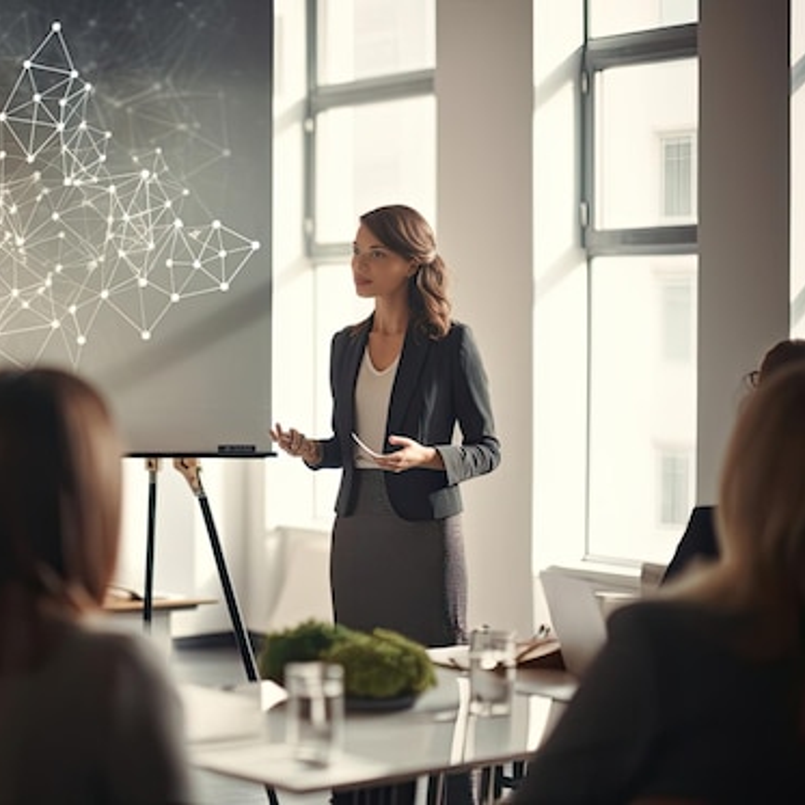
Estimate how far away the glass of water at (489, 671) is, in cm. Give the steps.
Edges: (491, 628), (491, 716)
Actual size ≈ 14.6 cm
Size in pixels = 716 − 628 = 88 px
Focal length ≈ 1750 px
Distance from the camera = focal length × actual size ÷ size in pixels = 1750 × 14.6 ÷ 88 = 290.3 cm
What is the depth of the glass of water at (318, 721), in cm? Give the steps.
Edges: (314, 661), (314, 767)
Actual size ≈ 14.7 cm
Size in pixels = 767 − 661 = 106 px
Distance from the camera = focal length × actual size ÷ size in pixels = 1750 × 14.7 ÷ 106 = 242.7 cm
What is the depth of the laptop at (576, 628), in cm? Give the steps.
Edges: (549, 567), (583, 672)
Actual size ≈ 20.1 cm
Size in pixels = √((583 − 549)² + (672 − 567)²) = 110 px
Distance from the camera = focal length × actual size ÷ size in pixels = 1750 × 20.1 ÷ 110 = 319.8 cm
